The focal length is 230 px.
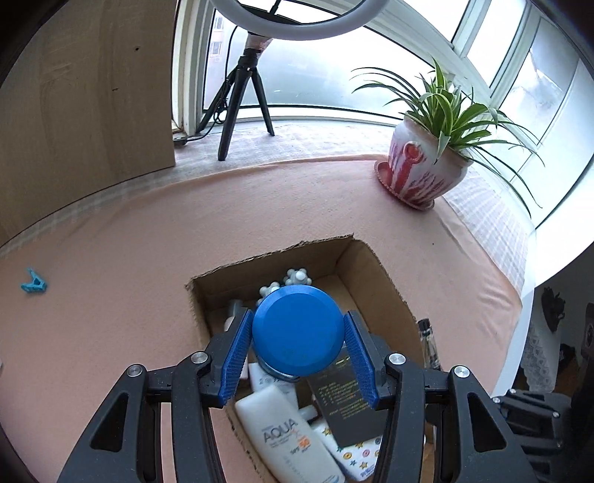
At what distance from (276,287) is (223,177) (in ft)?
0.713

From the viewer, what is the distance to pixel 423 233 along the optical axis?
0.365 metres

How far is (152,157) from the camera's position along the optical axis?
0.922 feet

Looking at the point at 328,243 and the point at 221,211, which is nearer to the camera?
the point at 328,243

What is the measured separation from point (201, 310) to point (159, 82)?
1.012 feet

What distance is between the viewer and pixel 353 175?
1.334 feet

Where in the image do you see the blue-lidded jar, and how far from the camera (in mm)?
(298, 331), 111 mm

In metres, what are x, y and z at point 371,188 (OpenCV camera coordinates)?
(0.134, -0.119, 0.395)

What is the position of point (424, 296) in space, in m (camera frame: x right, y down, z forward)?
(0.179, 0.061, 0.286)

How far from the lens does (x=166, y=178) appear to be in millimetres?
297

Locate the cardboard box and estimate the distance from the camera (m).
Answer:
(375,268), 0.215 m

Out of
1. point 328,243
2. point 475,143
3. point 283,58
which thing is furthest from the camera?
point 283,58

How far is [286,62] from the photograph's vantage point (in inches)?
15.52

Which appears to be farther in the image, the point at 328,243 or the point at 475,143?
the point at 475,143

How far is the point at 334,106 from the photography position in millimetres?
565

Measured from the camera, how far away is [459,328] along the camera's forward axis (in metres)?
0.271

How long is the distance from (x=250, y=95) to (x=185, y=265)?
41.3cm

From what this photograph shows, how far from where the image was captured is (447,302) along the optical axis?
29.3cm

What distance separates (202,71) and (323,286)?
1.377 ft
